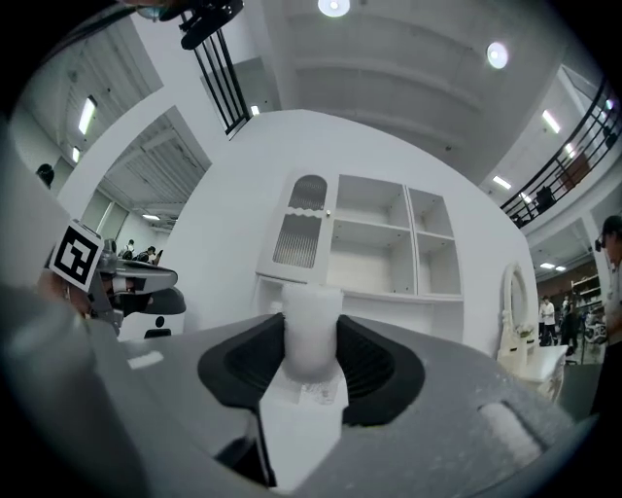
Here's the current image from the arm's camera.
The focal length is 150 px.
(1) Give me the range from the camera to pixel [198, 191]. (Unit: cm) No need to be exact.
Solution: 118
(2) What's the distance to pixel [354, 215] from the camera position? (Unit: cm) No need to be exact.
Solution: 92
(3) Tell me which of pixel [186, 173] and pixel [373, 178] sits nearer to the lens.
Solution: pixel [373, 178]
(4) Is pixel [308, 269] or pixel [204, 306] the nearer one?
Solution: pixel [308, 269]
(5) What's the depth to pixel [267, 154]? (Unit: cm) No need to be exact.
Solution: 127
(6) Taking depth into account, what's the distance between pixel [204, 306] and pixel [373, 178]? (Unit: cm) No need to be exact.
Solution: 128
